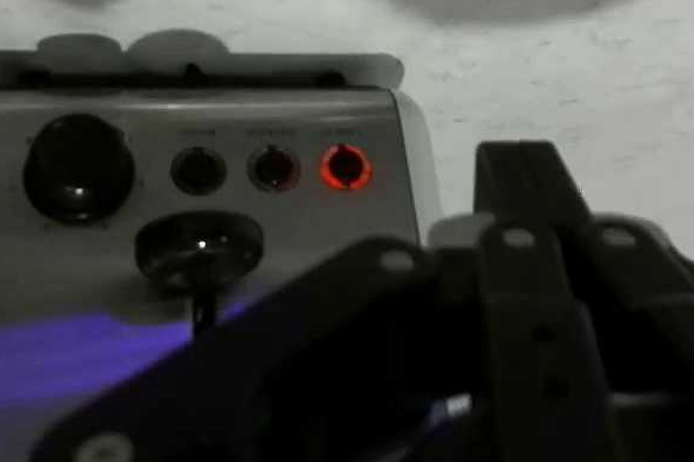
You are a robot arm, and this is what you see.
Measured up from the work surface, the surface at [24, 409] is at 113 millimetres.
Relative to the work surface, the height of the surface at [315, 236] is 69 millimetres.
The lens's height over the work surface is 165 millimetres.
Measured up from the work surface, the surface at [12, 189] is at 55 millimetres.
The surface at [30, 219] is 63 millimetres above the work surface.
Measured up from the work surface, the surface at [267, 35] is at 0 millimetres.
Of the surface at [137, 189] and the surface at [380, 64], the surface at [380, 64] is lower.
